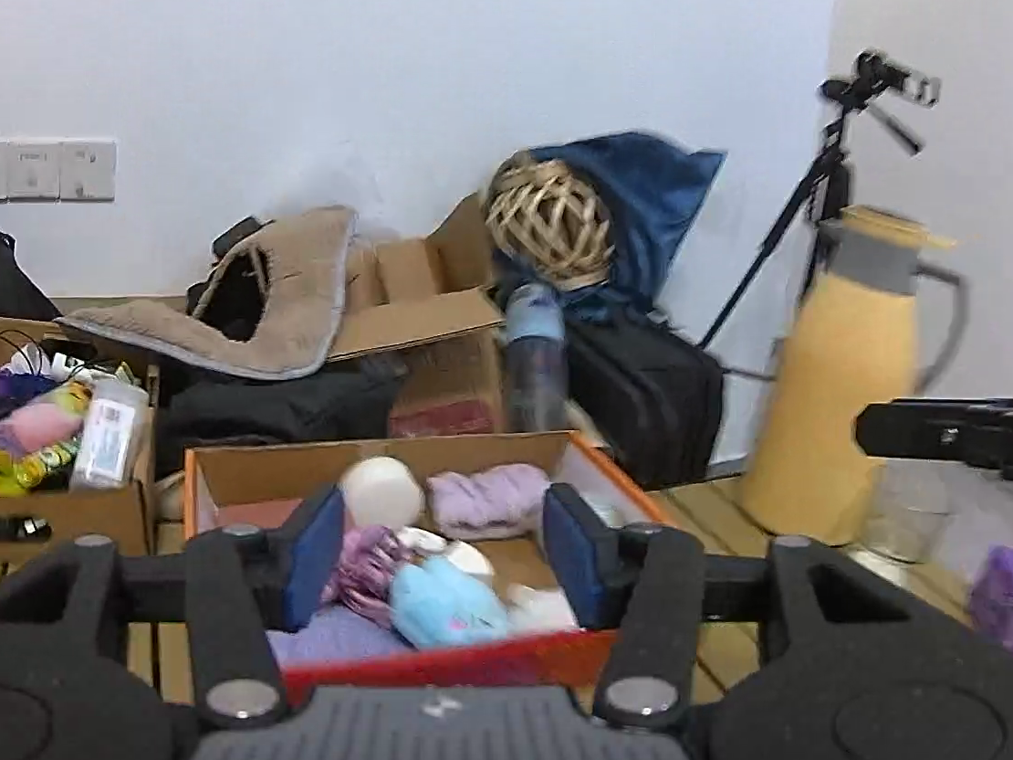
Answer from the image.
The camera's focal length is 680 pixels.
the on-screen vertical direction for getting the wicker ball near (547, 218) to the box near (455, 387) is down
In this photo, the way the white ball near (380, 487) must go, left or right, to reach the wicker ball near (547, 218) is right.
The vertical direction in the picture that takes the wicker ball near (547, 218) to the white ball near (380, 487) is down.
